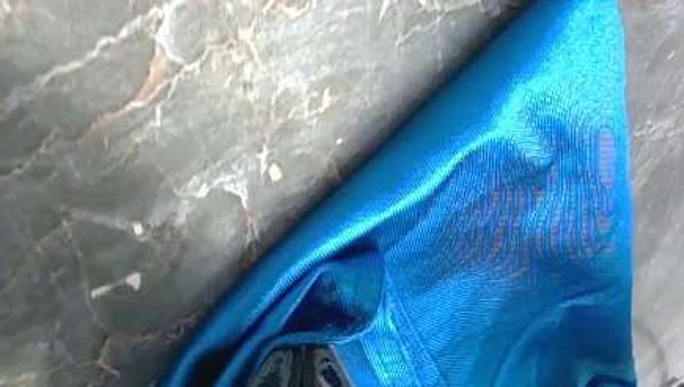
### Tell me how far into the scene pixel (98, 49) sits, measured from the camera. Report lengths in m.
Roughly 0.091 m.

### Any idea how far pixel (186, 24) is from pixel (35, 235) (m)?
Roughly 0.037 m.

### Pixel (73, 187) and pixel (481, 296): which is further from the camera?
Pixel (481, 296).

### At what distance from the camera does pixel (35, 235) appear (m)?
Roughly 0.097 m.

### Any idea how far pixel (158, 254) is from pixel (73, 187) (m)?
Roughly 0.022 m.

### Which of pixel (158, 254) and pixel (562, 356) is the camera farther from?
Pixel (562, 356).

